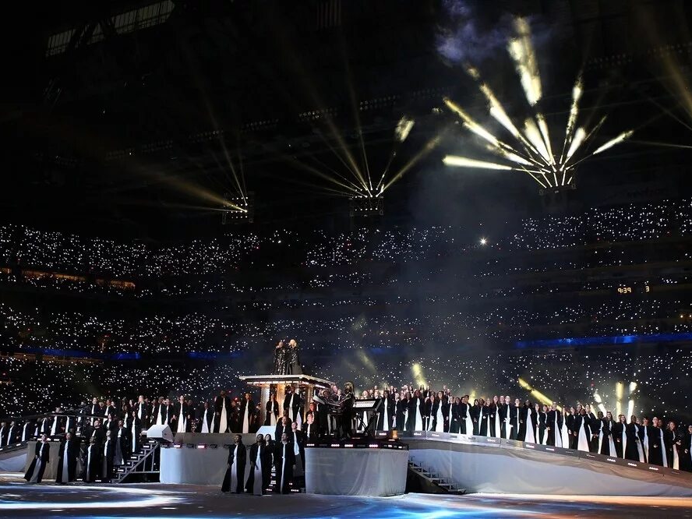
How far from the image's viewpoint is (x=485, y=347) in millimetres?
23430

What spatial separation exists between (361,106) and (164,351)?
1661 cm

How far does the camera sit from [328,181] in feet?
77.4

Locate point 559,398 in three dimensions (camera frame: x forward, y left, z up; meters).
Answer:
(21.88, -7.44, -4.84)

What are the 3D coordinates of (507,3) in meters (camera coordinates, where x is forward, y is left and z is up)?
(11.88, -3.05, 4.82)

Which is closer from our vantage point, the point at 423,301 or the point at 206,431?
the point at 206,431

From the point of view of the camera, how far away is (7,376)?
998 inches

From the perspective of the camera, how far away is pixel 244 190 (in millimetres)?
21962

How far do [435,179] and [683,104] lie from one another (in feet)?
32.1

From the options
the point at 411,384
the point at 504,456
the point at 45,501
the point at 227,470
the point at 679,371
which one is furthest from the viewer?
the point at 411,384

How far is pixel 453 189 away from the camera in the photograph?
79.5 ft

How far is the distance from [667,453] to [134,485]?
11.6 meters

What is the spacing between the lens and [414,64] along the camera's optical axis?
1442cm

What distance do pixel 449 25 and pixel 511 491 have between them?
30.3 ft

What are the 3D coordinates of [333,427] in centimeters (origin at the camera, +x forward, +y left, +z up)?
(1273, 26, -336)

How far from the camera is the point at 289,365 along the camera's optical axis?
1398 centimetres

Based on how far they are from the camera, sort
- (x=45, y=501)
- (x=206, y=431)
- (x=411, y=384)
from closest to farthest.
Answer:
(x=45, y=501), (x=206, y=431), (x=411, y=384)

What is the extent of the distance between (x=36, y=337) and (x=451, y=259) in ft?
57.9

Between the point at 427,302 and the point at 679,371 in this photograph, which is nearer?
the point at 679,371

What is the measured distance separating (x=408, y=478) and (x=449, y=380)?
39.2 ft

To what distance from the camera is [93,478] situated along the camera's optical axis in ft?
40.7

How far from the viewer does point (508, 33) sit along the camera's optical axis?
1260 cm

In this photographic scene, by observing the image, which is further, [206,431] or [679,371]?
[679,371]
